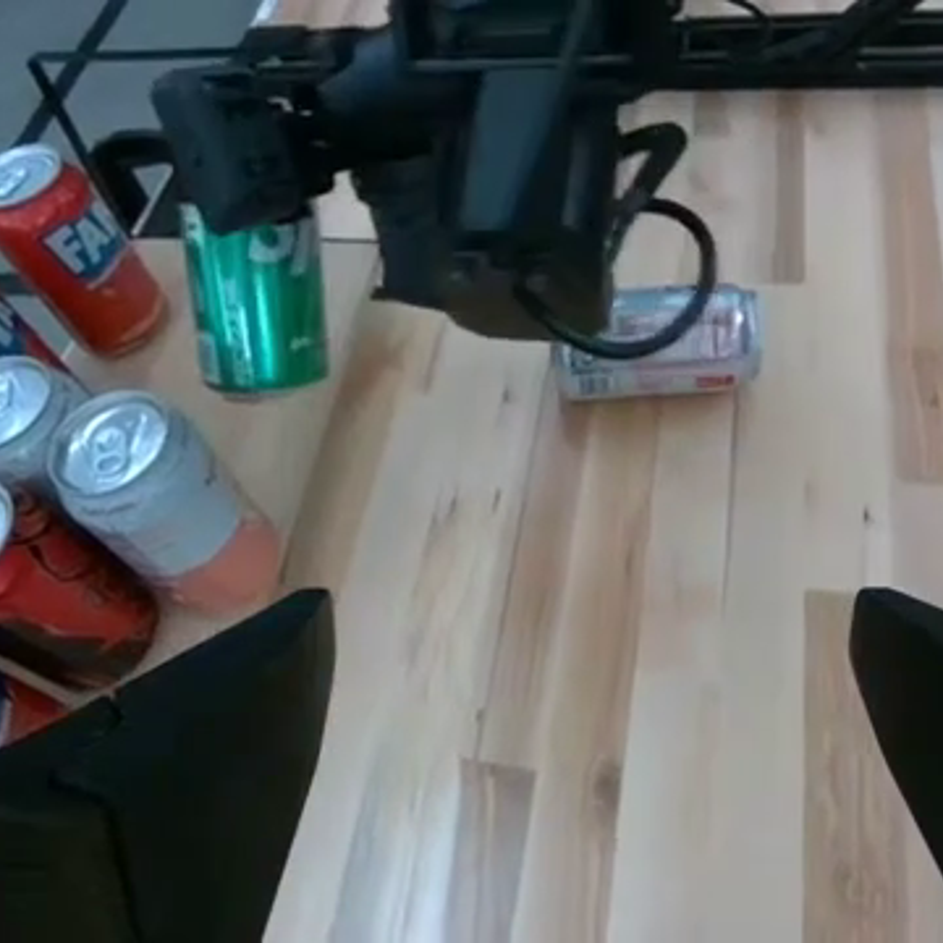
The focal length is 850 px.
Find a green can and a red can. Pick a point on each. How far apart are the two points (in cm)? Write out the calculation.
Green can: pixel (255, 265), depth: about 31.7 cm
Red can: pixel (45, 218), depth: about 46.8 cm
Difference in the image plane: about 17.6 cm
Depth difference = 46.8 - 31.7 = 15.1 cm
Distance = sqrt(difference in the image plane^2 + depth difference^2) = sqrt(17.6^2 + 15.1^2) = 23.2 cm
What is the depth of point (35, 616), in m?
0.37
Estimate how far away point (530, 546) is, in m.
0.50
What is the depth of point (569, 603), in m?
0.48
